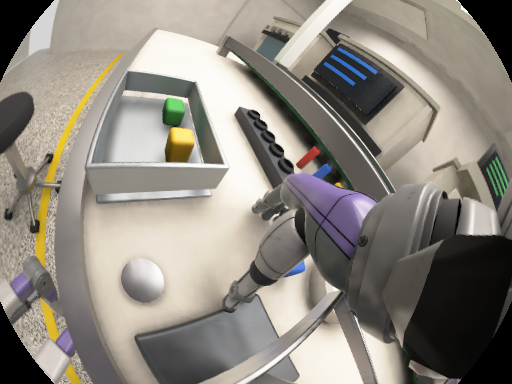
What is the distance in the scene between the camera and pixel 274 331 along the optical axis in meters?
0.13

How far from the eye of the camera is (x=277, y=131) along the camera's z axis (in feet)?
1.48

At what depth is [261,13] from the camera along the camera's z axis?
2.09 meters

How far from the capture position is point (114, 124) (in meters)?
0.17

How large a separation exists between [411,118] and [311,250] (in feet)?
5.31

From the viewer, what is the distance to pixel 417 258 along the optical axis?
0.53 inches

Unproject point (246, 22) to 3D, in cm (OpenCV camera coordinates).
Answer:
(-19.9, -355.4, 222.6)

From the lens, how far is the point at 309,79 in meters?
1.50

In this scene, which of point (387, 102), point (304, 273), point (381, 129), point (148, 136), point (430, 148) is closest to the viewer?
point (148, 136)

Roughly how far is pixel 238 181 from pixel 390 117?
153.9 centimetres

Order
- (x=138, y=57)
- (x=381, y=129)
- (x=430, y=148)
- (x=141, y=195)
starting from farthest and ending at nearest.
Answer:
(x=430, y=148)
(x=381, y=129)
(x=138, y=57)
(x=141, y=195)

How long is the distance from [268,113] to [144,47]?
1.886ft

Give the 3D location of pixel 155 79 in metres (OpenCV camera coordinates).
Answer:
(-0.173, -0.193, 0.206)

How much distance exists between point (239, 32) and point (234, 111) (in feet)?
12.47

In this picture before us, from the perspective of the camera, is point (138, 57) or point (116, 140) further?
point (138, 57)

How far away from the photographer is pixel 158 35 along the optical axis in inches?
21.79

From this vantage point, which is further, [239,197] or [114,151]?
[239,197]

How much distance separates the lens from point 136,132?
0.18 meters

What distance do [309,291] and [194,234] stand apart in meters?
0.17

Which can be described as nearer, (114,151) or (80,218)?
(80,218)

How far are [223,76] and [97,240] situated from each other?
0.64 metres

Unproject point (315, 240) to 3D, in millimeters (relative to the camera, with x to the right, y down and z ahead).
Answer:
(26, 21, 69)

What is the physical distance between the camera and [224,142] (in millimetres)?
286
